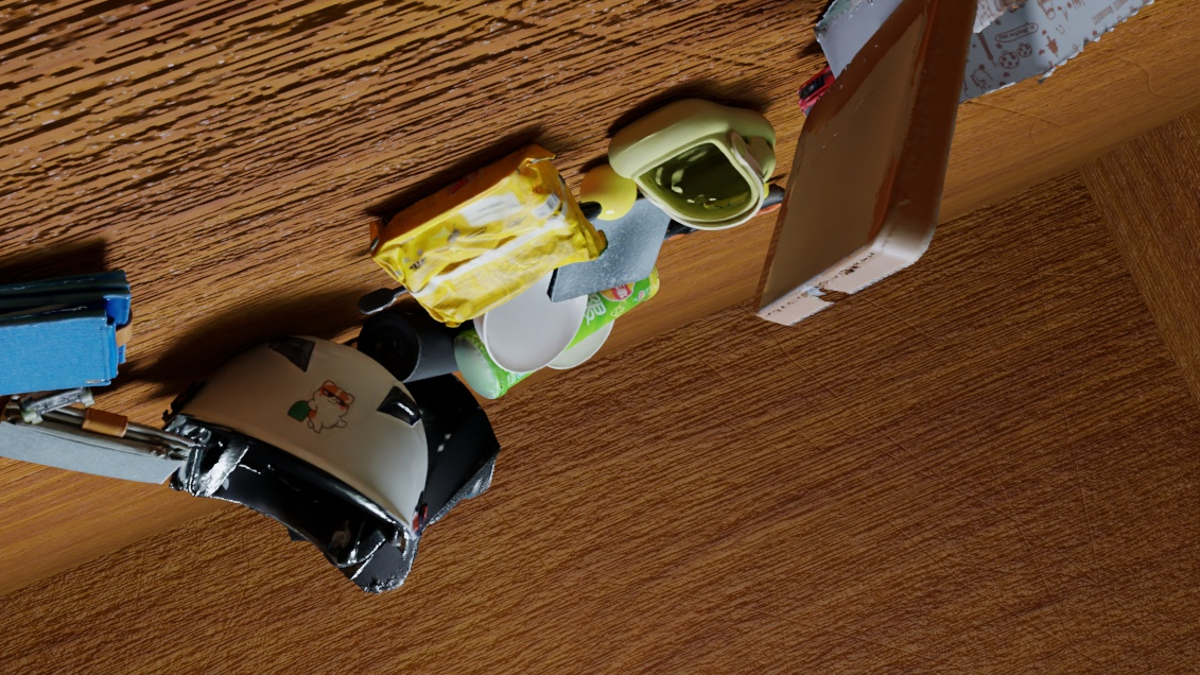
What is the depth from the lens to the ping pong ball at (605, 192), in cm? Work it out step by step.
Edge pixels: (583, 175), (631, 208)
Physical size across the line of sight ≈ 4.1 cm
Size in the image = √((631 - 583)² + (208 - 175)²) = 58 px
Focal length ≈ 970 px
Distance = focal length × physical size / size in the image = 970 × 4.1 / 58 = 68.6 cm
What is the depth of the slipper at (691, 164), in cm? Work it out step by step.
Edge pixels: (608, 163), (776, 163)
Physical size across the line of sight ≈ 11.6 cm
Size in the image = 776 - 608 = 168 px
Distance = focal length × physical size / size in the image = 970 × 11.6 / 168 = 67.0 cm
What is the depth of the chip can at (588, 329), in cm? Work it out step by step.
Edge pixels: (458, 370), (659, 285)
Physical size across the line of sight ≈ 21.7 cm
Size in the image = √((659 - 458)² + (370 - 285)²) = 218 px
Distance = focal length × physical size / size in the image = 970 × 21.7 / 218 = 96.6 cm
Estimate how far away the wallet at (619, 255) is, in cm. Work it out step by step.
Edge pixels: (550, 282), (670, 224)
Physical size across the line of sight ≈ 11.6 cm
Size in the image = √((670 - 550)² + (282 - 224)²) = 133 px
Distance = focal length × physical size / size in the image = 970 × 11.6 / 133 = 84.6 cm
